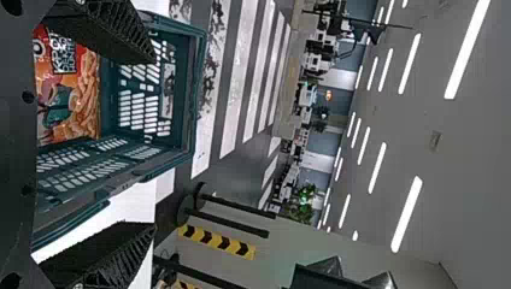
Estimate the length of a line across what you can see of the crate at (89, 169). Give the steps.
Actual span ≈ 29.7 cm
Opposite edges: (57, 237), (200, 30)
Apparent span = √((200 - 57)² + (237 - 30)²) = 252 px
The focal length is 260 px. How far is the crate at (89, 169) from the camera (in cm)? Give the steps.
Distance from the camera = focal length · actual span / apparent span = 260 · 29.7 / 252 = 30.6 cm
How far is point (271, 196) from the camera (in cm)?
977.9
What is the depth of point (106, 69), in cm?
43.2
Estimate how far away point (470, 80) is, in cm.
307.9
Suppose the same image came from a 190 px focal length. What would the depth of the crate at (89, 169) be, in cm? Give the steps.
Distance from the camera = focal length · actual span / apparent span = 190 · 29.7 / 252 = 22.4 cm
